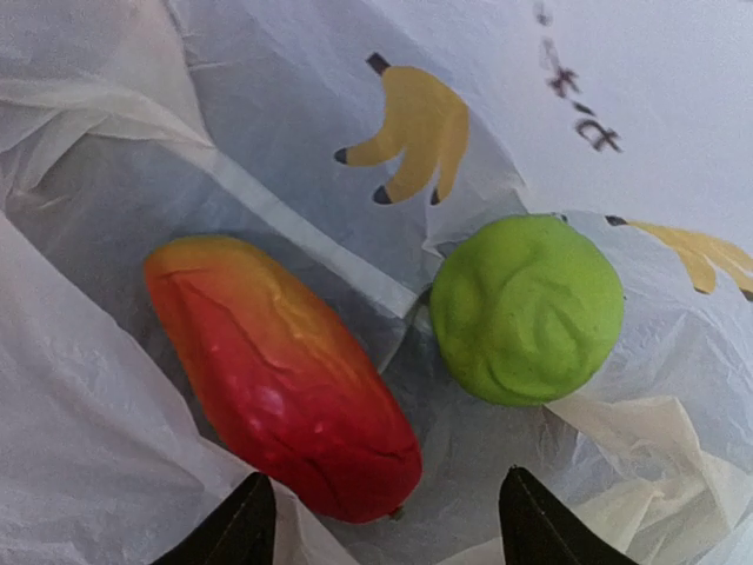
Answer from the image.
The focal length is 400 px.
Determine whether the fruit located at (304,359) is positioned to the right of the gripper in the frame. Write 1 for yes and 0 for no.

0

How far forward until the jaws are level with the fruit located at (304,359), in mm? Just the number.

34

